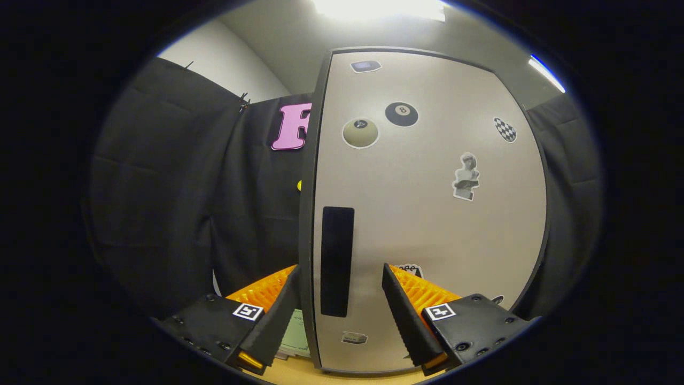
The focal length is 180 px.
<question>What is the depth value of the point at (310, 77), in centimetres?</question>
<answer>approx. 174.1 centimetres</answer>
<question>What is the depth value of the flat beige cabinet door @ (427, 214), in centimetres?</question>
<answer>approx. 16.6 centimetres</answer>
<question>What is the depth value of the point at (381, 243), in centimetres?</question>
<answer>approx. 17.0 centimetres</answer>
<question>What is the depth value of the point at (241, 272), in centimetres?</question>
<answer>approx. 69.1 centimetres</answer>
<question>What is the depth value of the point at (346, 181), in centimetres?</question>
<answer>approx. 18.6 centimetres</answer>
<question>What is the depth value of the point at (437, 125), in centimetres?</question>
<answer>approx. 17.5 centimetres</answer>
